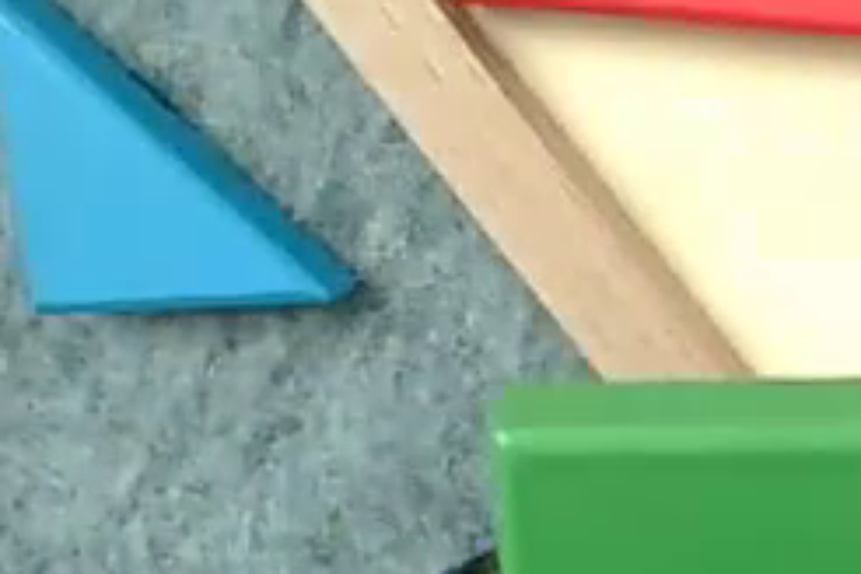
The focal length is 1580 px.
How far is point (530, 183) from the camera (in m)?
0.153
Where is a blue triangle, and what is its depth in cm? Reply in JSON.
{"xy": [134, 215], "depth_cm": 16.1}
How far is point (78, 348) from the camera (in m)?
0.177
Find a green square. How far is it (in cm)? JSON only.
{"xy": [757, 572], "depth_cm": 11.5}
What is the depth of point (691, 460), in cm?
11.2
